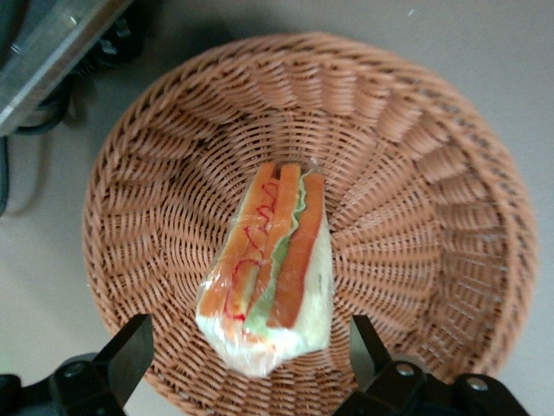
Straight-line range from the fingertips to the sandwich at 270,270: 27 mm.
